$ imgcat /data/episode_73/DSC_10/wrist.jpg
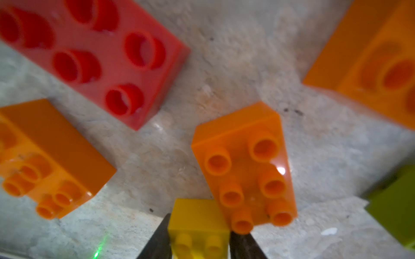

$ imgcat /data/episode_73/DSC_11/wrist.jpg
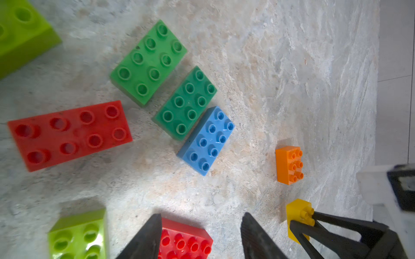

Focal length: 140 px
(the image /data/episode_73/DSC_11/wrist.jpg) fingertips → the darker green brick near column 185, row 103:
8.7 cm.
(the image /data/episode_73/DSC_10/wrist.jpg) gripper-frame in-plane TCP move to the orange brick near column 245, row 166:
Right by 1.5 cm / up by 5.5 cm.
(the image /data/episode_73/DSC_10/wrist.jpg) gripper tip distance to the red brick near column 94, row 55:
9.5 cm.
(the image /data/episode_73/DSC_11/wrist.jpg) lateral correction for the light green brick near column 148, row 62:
Left.
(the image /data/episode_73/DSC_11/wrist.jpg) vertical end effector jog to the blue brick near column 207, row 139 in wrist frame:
Up by 2.1 cm.
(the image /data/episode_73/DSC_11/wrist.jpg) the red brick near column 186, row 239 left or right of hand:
Left.
